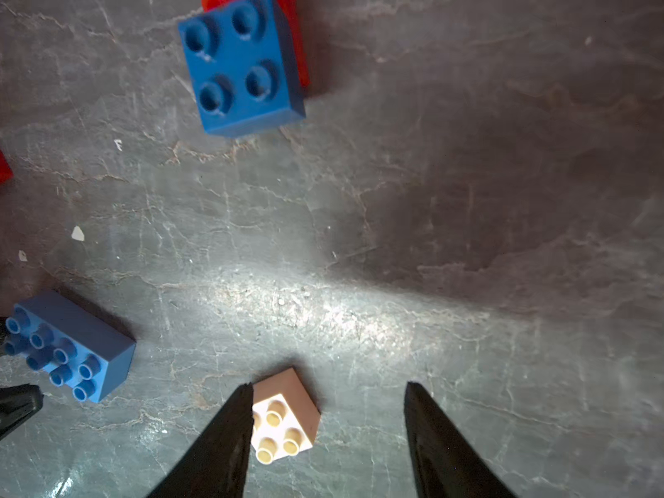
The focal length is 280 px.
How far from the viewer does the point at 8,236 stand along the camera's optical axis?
0.168 m

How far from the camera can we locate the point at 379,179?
12.4 centimetres

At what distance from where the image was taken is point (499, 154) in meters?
0.114

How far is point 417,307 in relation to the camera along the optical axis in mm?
135

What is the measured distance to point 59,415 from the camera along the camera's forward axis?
0.199m

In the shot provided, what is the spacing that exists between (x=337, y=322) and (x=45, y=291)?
0.595 ft

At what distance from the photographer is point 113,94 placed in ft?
0.443

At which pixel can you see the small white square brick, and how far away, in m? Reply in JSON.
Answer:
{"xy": [283, 418], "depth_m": 0.140}

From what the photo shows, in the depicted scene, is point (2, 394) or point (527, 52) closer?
point (527, 52)

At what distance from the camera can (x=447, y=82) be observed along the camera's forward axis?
11.1 centimetres

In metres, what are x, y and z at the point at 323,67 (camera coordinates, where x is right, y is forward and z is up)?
(-0.004, 0.117, 0.072)

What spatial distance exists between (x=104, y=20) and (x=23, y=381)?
233mm

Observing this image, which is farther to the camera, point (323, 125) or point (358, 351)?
point (358, 351)

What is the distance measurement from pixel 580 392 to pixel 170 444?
237mm

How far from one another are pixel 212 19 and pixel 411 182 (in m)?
0.090

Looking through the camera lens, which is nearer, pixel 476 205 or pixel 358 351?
pixel 476 205

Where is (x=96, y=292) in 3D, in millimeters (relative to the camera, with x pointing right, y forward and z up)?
(-143, 167, -24)

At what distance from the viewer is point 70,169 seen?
14.9 cm
